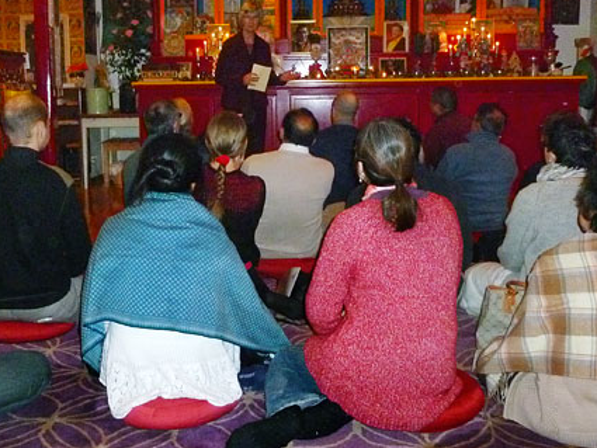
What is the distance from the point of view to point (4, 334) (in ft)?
12.1

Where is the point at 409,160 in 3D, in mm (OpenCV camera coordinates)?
(335, -192, 2505)

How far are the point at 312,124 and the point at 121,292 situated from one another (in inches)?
81.2

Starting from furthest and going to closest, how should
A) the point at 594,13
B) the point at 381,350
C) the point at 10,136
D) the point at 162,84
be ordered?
the point at 594,13 → the point at 162,84 → the point at 10,136 → the point at 381,350

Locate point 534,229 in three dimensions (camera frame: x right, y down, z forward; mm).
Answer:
(991, 23, 3523)

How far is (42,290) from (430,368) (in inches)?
74.2

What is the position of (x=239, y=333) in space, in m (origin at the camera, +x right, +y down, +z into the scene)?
(-0.20, 0.37, 2.75)

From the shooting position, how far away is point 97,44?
10402 millimetres

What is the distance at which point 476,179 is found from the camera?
4.82 m

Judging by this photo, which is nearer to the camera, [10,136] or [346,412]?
[346,412]

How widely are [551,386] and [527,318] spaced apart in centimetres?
24

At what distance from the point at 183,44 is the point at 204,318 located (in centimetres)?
831

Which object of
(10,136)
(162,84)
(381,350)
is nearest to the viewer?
(381,350)

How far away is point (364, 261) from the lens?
2.46m

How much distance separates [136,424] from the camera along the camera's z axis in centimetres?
278

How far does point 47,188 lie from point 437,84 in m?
5.77

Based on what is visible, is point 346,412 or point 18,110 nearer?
point 346,412

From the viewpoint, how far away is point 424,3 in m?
10.4

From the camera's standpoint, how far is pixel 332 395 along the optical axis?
2733mm

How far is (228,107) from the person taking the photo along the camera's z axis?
26.6ft

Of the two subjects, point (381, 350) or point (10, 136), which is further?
point (10, 136)

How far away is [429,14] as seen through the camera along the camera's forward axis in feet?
34.3

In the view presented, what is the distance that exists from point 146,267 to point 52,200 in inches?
42.2
